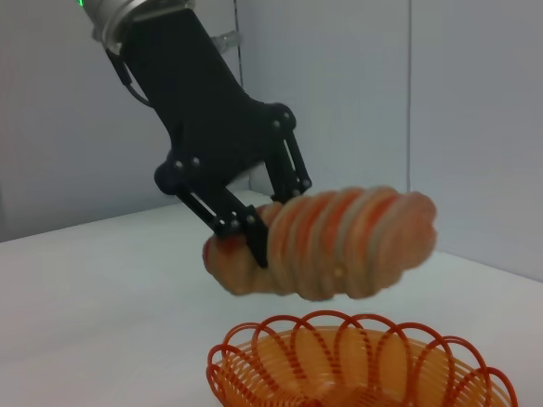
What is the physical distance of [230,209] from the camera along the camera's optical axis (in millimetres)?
302

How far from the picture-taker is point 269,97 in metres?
0.949

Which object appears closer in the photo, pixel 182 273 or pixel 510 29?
pixel 510 29

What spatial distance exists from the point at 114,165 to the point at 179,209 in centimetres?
13.1

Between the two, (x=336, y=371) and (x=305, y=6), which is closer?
(x=336, y=371)

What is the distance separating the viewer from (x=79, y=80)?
2.941ft

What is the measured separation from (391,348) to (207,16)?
75.6cm

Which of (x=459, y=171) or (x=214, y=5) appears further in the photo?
(x=214, y=5)

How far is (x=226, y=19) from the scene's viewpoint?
0.996 meters

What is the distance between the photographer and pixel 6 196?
88.4 centimetres

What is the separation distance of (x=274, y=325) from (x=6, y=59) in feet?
1.999

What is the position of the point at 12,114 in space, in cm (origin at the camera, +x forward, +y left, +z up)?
(86.5, 39.3, 13.5)

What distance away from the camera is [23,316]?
584 mm

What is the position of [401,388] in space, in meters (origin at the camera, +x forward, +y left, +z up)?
(0.370, -0.085, -0.122)

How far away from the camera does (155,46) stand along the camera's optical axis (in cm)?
31.0

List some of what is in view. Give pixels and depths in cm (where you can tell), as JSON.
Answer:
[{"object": "bread", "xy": [337, 242]}, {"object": "basket", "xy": [366, 377], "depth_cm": 38.6}]

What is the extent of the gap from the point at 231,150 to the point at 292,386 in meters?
0.180

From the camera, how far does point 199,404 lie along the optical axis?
41.0 centimetres
